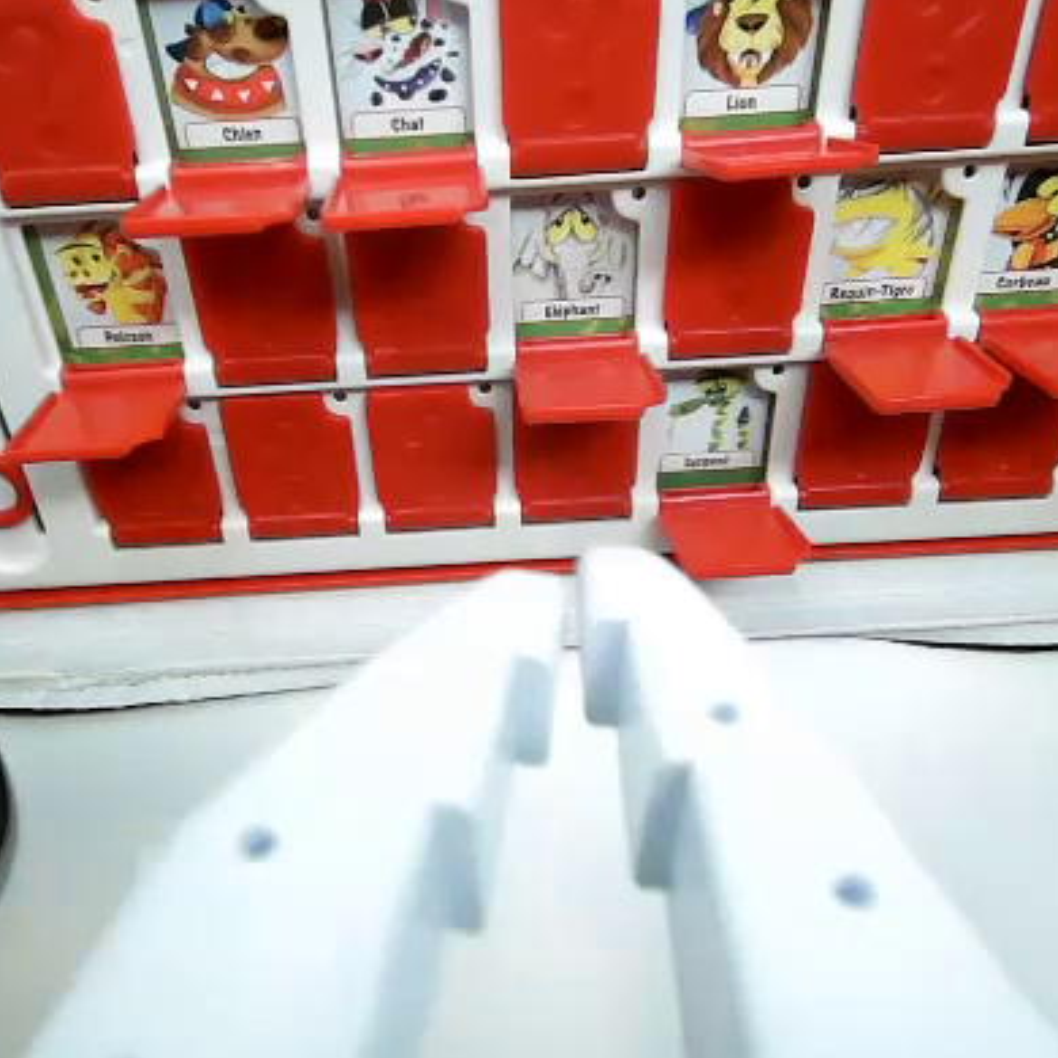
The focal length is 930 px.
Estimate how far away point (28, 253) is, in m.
0.19
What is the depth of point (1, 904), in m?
0.23
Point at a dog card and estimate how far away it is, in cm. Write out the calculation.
Pixel: (223, 61)
Edge pixels: (157, 78), (289, 62)
Size in the image = sqrt((289 - 157)^2 + (78 - 62)^2) = 133 px
Real size ≈ 2.5 cm
Distance = focal length * real size / size in the image = 930 * 2.5 / 133 = 17.5 cm
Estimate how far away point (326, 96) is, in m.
0.17
